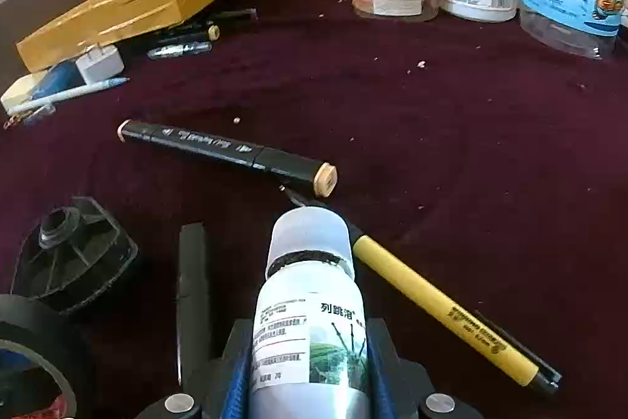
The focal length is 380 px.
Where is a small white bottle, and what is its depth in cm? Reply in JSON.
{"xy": [309, 380], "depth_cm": 8.7}
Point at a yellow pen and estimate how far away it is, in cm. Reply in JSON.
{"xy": [479, 332], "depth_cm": 11.7}
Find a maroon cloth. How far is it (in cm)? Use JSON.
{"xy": [489, 155], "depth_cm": 17.6}
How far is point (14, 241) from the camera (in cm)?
18.7
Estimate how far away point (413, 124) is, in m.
0.197
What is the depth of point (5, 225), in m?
0.199
